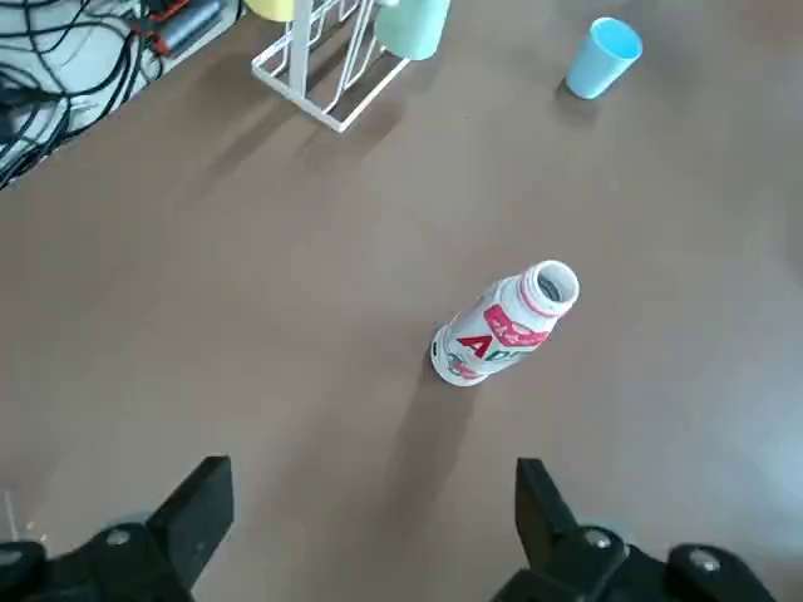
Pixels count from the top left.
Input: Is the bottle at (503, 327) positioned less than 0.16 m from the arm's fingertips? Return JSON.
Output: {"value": false}
